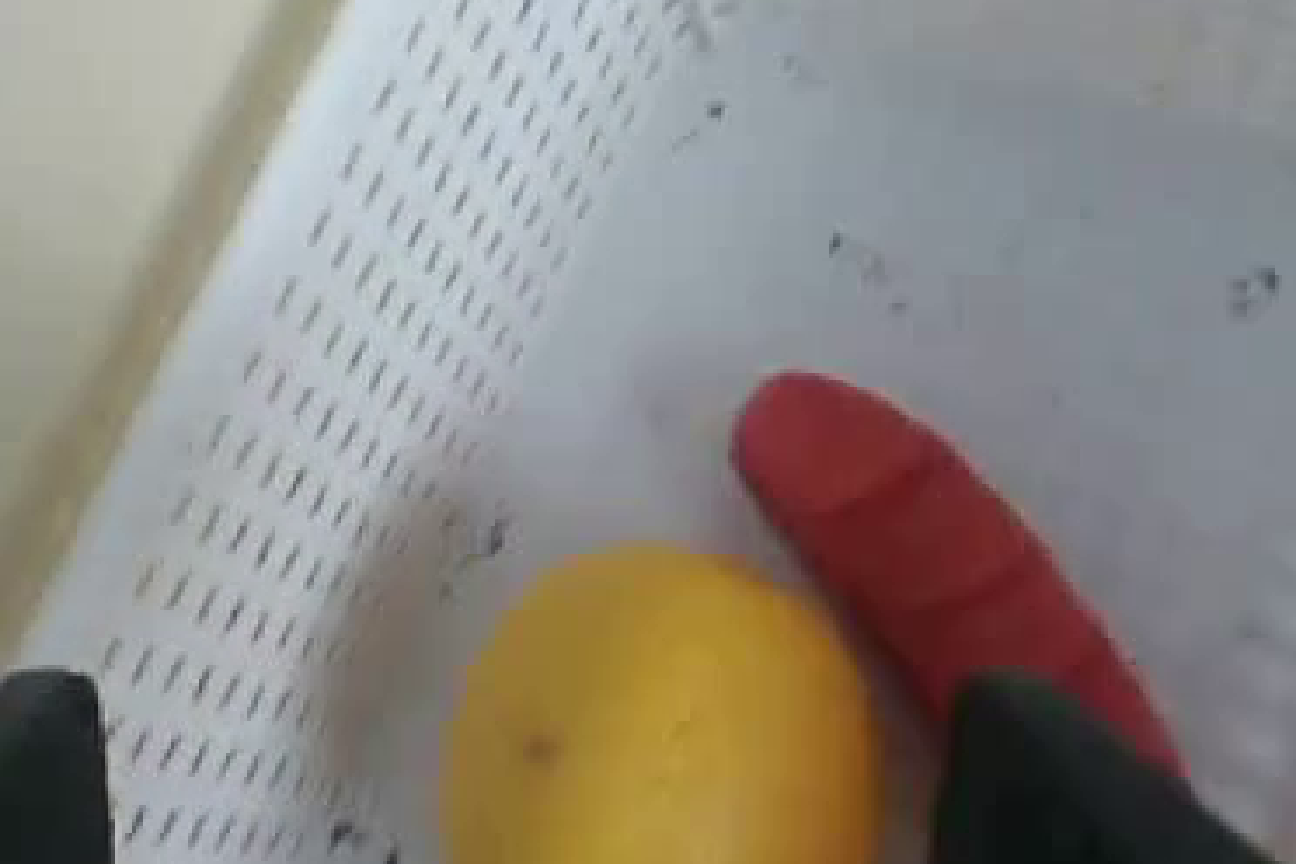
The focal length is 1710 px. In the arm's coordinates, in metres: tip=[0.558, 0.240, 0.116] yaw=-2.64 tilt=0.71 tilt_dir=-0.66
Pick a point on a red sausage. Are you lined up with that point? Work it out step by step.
Red sausage: at (890, 517)
Where the gripper would land if lowered straight down: (759, 811)
Offset right in the picture: about 0.015 m
Offset up in the picture: about 0.038 m
Picture right, in the arm's axes = (cos(yaw), sin(yaw)) = (cos(-2.64), sin(-2.64)) = (-0.877, -0.481)
Picture up, in the arm's axes = (-sin(yaw), cos(yaw)) = (0.481, -0.877)
Move = offset right * picture right + offset up * picture up = 0.015 * (-0.877, -0.481) + 0.038 * (0.481, -0.877) = (0.005, -0.041) m
New position = tip + move = (0.558, 0.240) + (0.005, -0.041) = (0.563, 0.199) m
Distance to move = sqrt(0.005^2 + (-0.041)^2) = 0.041 m
Lined up (within 0.02 m)? 0.041 >= 0.02, so no
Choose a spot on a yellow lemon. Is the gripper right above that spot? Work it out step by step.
Yellow lemon: at (656, 806)
Where the gripper would land if lowered straight down: (759, 811)
Offset right in the picture: about -0.011 m
Offset up in the picture: about 0.000 m
Picture right, in the arm's axes = (cos(yaw), sin(yaw)) = (cos(-2.64), sin(-2.64)) = (-0.877, -0.481)
Picture up, in the arm's axes = (-sin(yaw), cos(yaw)) = (0.481, -0.877)
Move = offset right * picture right + offset up * picture up = -0.011 * (-0.877, -0.481) + 0.000 * (0.481, -0.877) = (0.010, 0.005) m
New position = tip + move = (0.558, 0.240) + (0.010, 0.005) = (0.568, 0.245) m
Distance to move = sqrt(0.010^2 + 0.005^2) = 0.011 m
Lined up (within 0.02 m)? 0.011 < 0.02, so yes
